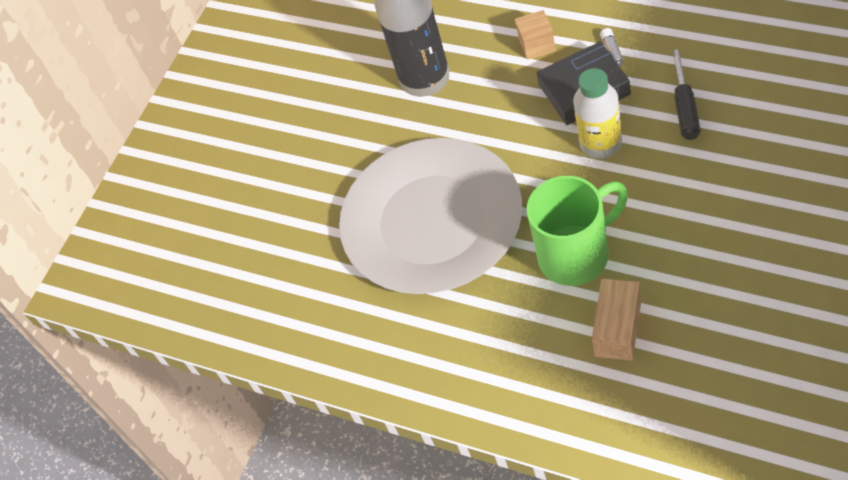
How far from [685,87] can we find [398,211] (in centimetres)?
35.0

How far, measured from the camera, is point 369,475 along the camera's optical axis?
80.06 inches

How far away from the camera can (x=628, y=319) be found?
126.6cm

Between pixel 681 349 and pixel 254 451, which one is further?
pixel 254 451

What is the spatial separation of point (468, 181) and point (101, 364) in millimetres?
551

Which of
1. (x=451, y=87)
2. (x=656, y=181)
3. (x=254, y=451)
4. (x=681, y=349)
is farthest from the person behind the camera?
(x=254, y=451)

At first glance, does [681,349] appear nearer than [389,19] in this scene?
Yes

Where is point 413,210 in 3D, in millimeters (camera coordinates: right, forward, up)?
(-12, 1430, 33)

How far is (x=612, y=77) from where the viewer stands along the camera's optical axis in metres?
1.448

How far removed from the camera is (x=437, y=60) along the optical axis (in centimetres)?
148.3

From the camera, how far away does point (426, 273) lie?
1376mm

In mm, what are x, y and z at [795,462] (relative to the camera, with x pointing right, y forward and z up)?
(348, 1199, -209)

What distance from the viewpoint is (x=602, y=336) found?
1261 millimetres

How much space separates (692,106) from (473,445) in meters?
0.455

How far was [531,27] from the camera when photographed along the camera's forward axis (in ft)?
4.915

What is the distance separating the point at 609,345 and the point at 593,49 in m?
0.385

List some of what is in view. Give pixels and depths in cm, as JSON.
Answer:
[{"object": "bottle", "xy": [597, 115], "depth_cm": 136.0}, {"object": "cube", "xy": [535, 34], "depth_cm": 149.1}]

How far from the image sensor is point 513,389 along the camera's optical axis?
1.294 m
